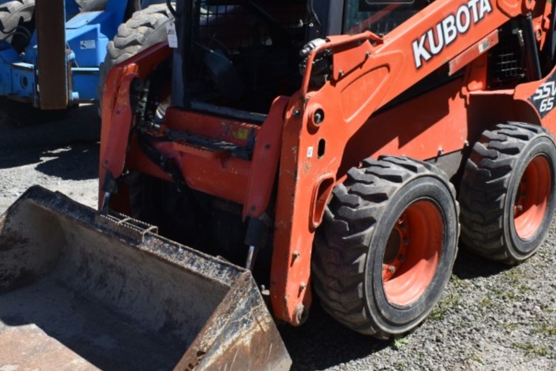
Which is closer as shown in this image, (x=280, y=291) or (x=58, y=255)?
(x=280, y=291)

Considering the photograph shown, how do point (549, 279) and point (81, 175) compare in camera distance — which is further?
point (81, 175)

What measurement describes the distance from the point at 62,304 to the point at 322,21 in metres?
2.07

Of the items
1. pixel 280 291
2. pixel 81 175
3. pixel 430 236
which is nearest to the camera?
pixel 280 291

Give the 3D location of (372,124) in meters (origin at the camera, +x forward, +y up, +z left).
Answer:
(4.18, 0.33, -0.51)

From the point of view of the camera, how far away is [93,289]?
4.27 meters

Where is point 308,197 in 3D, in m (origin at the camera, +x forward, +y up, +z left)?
(3.52, -0.05, -0.14)

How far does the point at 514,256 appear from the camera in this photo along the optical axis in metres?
4.85

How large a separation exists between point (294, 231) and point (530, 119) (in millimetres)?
2447

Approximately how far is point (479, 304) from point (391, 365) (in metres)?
0.89

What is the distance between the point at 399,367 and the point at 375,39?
5.26 feet

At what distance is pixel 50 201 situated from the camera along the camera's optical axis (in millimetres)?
4291

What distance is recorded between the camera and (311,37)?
12.5ft

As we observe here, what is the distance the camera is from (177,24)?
4.43m

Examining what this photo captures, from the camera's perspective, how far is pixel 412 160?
4.00 metres

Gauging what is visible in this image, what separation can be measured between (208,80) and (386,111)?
3.44 feet

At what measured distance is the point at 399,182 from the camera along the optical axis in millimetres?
3748

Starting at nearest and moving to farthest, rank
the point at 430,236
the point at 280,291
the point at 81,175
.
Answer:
the point at 280,291 → the point at 430,236 → the point at 81,175

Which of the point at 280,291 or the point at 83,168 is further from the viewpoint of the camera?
the point at 83,168

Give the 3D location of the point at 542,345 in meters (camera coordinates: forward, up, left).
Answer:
(4.05, -0.82, -1.36)

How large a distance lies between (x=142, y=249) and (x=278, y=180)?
0.75 meters

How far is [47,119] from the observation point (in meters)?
9.03

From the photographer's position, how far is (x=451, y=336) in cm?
410
